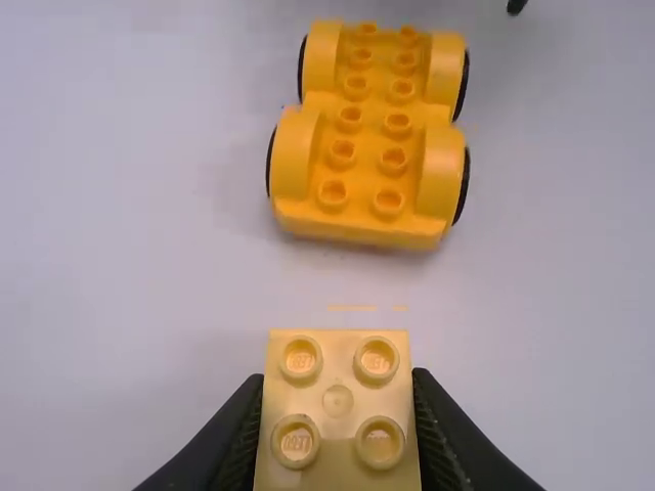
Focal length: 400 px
> What is the distance that the fingertips are from the four-stud brick at pixel x=338, y=402? Use centimetres. Reply in plain English.
1.0 centimeters in a straight line.
